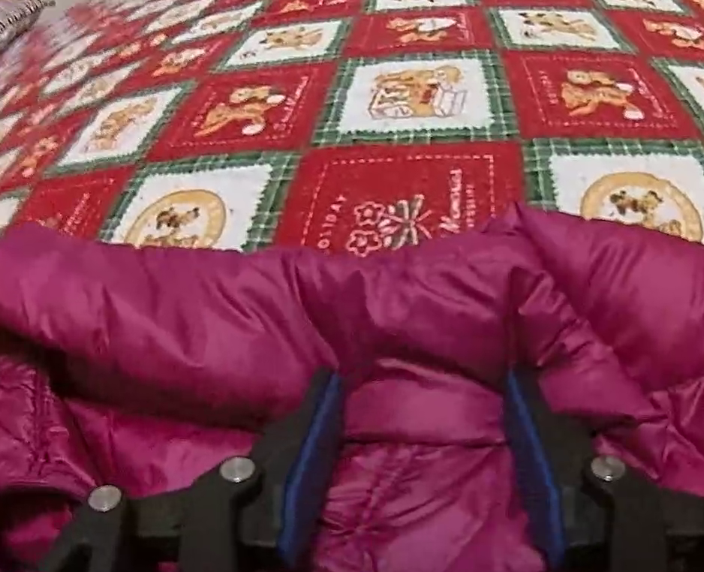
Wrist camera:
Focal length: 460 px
**Do you have the red patchwork bedspread in sight? Write 1 for yes and 0 for no.**
1

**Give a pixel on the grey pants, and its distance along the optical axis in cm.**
not found

**Point to a magenta puffer jacket, then give the depth in cm.**
(658, 325), 9.5 centimetres

**How far does the surface at (252, 278) lie from the point of view of this shot?**
11.9 centimetres

